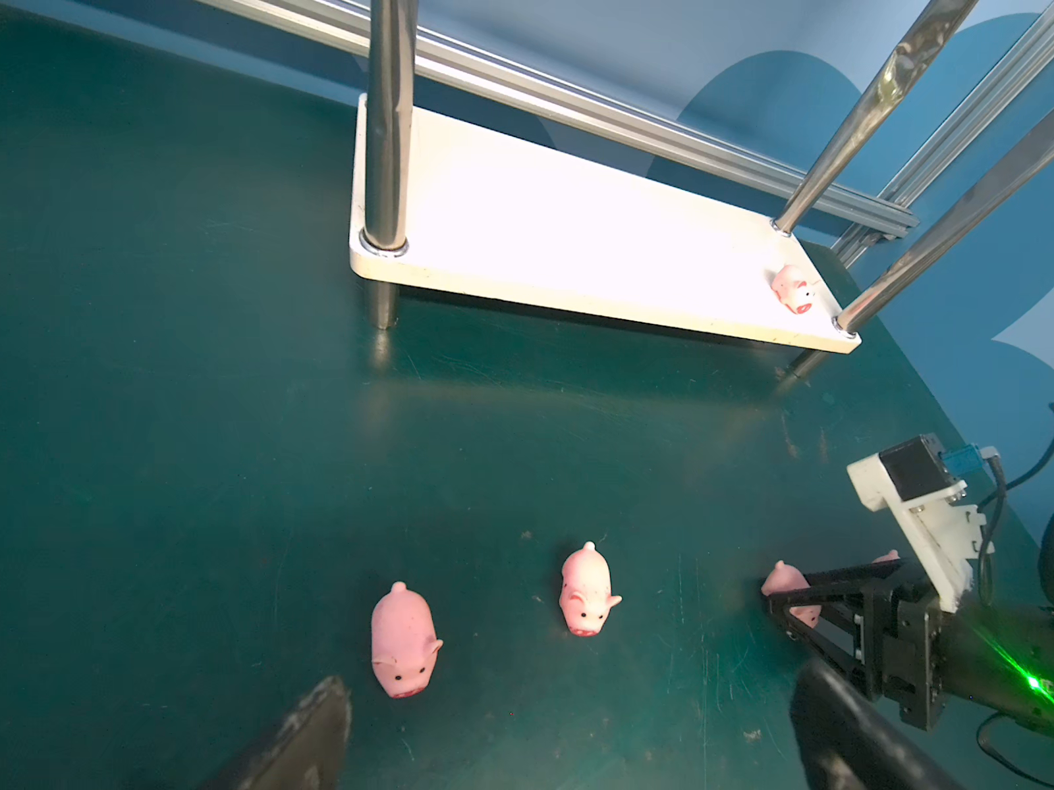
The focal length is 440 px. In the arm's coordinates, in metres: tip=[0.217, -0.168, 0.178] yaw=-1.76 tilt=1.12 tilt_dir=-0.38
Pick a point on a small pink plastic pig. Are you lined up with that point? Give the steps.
Small pink plastic pig: pixel (402, 632)
Spot straight below the gripper: (436, 738)
Error right in the image ≈ -0.027 m
Error up in the image ≈ 0.040 m
Image right, in the arm's axes = (cos(yaw), sin(yaw)) = (cos(-1.76), sin(-1.76)) = (-0.188, -0.982)
Image up, in the arm's axes = (-sin(yaw), cos(yaw)) = (0.982, -0.188)
Move = error right × image right + error up × image up = -0.027 × (-0.188, -0.982) + 0.040 × (0.982, -0.188) = (0.044, 0.019) m
Goal = tip + move = (0.217, -0.168) + (0.044, 0.019) = (0.261, -0.149) m
Distance to move = √(0.044² + 0.019²) = 0.048 m
Lined up (within 0.02 m)? 0.048 ≥ 0.02, so no
